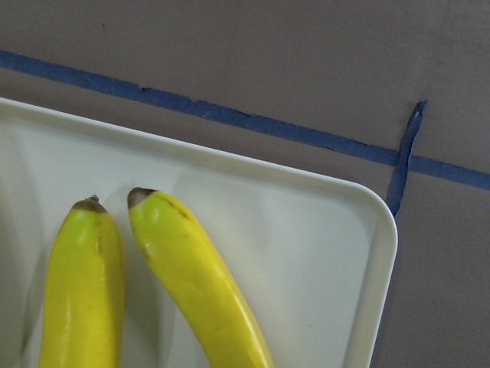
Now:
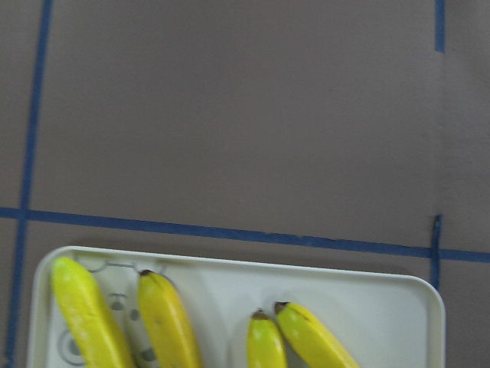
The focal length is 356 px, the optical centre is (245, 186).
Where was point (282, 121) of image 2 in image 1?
out of view
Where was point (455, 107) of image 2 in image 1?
out of view
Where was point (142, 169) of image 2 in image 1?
out of view
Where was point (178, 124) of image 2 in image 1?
out of view
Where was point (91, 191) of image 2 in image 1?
out of view
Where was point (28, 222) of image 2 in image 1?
out of view
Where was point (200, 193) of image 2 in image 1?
out of view
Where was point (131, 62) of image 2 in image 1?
out of view
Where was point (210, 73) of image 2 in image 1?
out of view
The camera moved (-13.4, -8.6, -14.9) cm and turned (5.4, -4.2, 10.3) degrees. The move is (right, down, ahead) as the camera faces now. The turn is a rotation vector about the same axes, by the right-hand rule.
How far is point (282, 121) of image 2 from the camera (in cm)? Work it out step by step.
In image 1: out of view, so can't triangulate
Depth by eye ≈ 38.1 cm
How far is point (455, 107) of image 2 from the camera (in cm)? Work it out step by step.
In image 1: out of view, so can't triangulate
Depth by eye ≈ 37.8 cm
